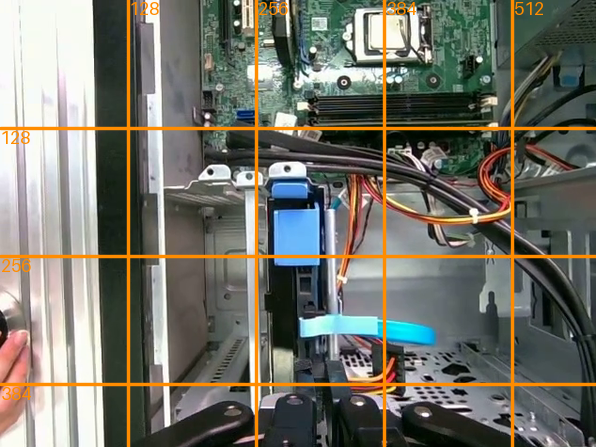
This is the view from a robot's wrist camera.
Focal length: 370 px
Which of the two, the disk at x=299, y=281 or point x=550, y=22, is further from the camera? point x=550, y=22
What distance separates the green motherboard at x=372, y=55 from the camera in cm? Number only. 30.7
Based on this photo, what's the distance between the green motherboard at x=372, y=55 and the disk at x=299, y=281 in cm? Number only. 22.1
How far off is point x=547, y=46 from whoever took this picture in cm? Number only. 28.2
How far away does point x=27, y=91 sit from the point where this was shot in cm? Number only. 33.6
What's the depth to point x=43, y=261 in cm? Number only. 33.4
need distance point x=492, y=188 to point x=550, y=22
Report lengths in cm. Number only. 11.7
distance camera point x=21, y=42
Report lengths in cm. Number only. 33.8
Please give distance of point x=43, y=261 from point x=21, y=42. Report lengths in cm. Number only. 20.2
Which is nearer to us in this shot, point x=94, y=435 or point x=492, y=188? point x=492, y=188
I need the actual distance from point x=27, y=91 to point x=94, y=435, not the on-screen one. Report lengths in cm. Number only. 32.0
